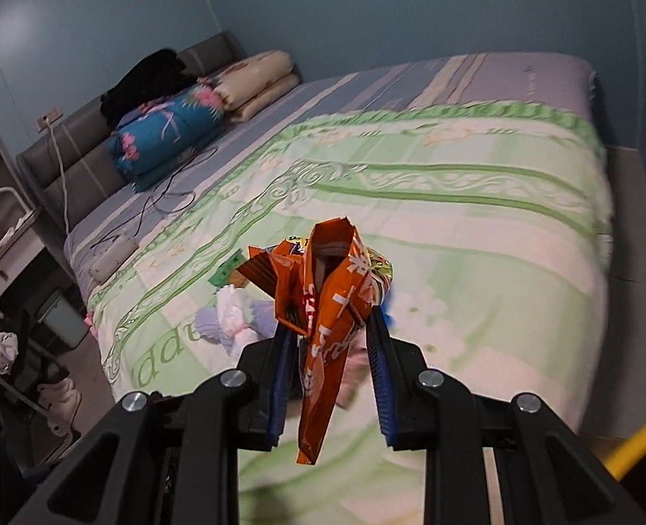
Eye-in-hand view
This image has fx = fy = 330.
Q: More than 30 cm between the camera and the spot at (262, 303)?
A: Yes
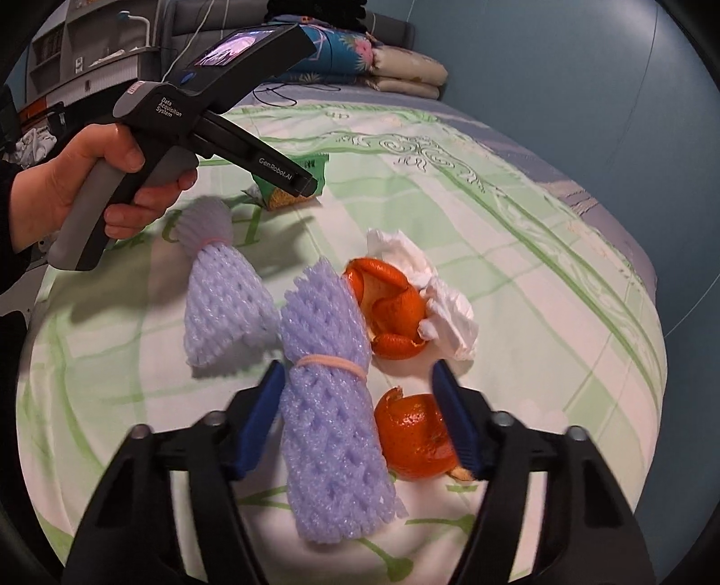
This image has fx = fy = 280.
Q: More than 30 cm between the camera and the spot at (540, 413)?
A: No
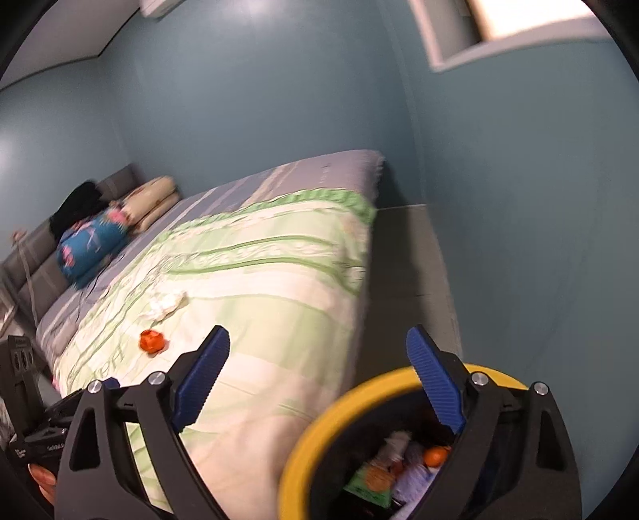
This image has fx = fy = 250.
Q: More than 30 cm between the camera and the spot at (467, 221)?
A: Yes
